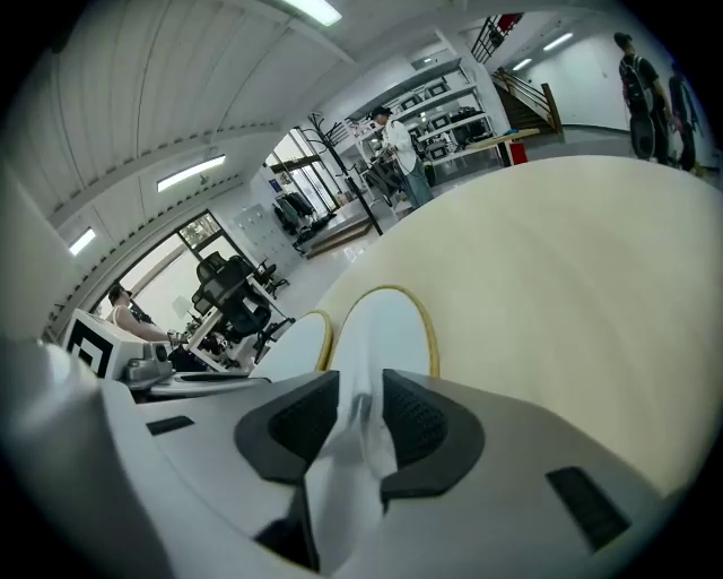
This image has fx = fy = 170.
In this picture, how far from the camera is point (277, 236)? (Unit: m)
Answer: I'd say 4.548 m.
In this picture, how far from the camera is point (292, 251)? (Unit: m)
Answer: I'd say 4.855 m.
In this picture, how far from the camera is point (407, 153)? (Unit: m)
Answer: I'd say 1.814 m.
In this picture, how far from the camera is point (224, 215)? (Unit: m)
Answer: I'd say 3.763 m.
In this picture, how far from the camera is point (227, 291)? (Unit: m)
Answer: I'd say 1.431 m.
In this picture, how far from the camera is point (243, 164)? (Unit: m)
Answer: I'd say 3.437 m.
